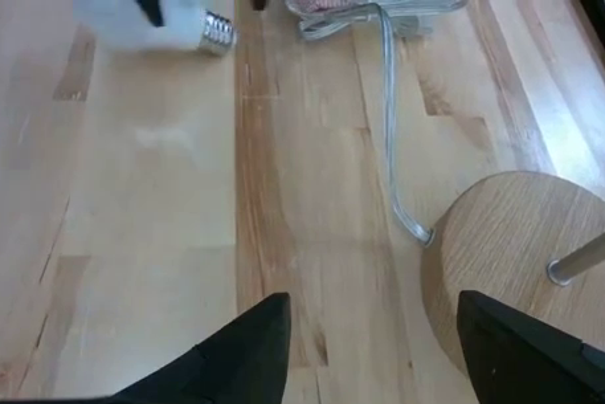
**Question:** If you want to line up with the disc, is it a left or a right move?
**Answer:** right

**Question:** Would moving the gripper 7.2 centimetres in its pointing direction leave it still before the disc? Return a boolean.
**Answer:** true

